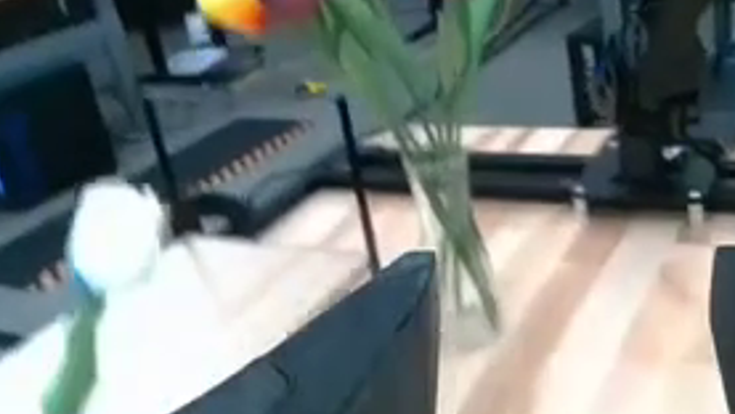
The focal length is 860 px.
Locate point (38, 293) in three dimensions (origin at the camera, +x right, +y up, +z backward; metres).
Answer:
(-0.969, -0.251, -2.790)

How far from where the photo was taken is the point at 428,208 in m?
0.61

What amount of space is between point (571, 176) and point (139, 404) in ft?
1.46

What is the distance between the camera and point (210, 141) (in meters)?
3.71

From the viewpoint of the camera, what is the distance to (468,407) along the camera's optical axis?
1.853 ft

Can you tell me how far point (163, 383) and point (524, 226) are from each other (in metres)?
0.34

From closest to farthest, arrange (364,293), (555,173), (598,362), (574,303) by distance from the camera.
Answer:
1. (364,293)
2. (598,362)
3. (574,303)
4. (555,173)

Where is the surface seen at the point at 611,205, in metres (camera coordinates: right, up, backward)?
(0.223, 0.001, -0.763)

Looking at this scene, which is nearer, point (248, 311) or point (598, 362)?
point (598, 362)

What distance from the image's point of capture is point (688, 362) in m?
0.55

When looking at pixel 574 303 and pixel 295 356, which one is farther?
pixel 574 303

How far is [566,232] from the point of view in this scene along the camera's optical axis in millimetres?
749

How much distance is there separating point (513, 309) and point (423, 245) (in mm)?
143

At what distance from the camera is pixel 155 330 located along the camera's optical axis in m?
0.66

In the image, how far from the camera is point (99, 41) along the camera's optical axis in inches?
149.92

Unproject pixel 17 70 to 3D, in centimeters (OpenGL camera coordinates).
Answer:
(-130.9, 52.8, -347.0)

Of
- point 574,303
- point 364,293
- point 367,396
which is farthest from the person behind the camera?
point 574,303

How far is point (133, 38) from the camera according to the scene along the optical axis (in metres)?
4.20

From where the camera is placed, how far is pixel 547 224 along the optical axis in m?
0.77

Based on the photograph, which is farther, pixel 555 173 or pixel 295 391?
pixel 555 173

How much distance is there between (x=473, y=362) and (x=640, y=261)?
17.4cm

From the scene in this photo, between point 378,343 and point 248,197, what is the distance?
2.695 feet

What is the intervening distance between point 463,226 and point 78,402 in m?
0.30
